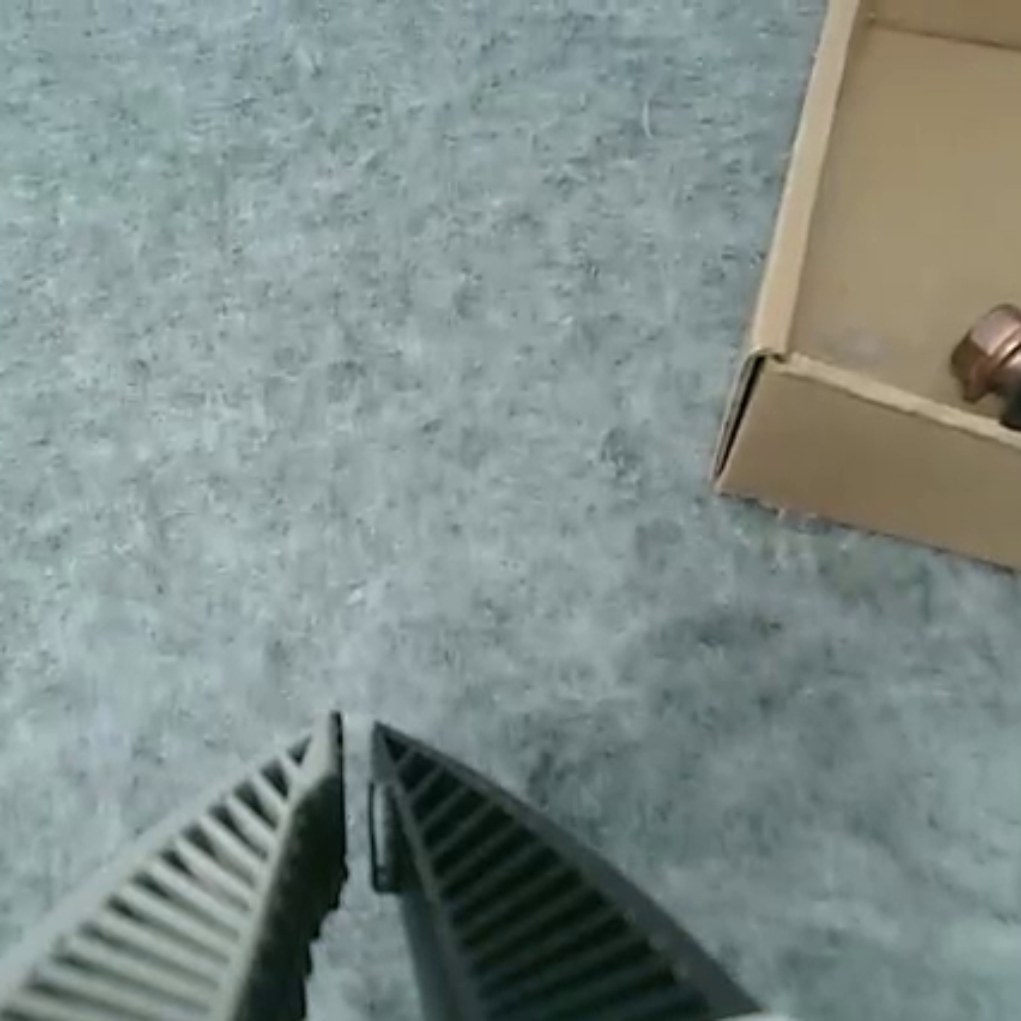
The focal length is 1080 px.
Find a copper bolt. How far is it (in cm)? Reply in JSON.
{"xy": [1003, 353], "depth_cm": 19.1}
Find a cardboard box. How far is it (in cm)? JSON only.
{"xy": [976, 133], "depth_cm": 22.6}
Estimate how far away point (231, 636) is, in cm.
19.0
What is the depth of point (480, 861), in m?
0.110
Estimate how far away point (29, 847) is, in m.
0.175
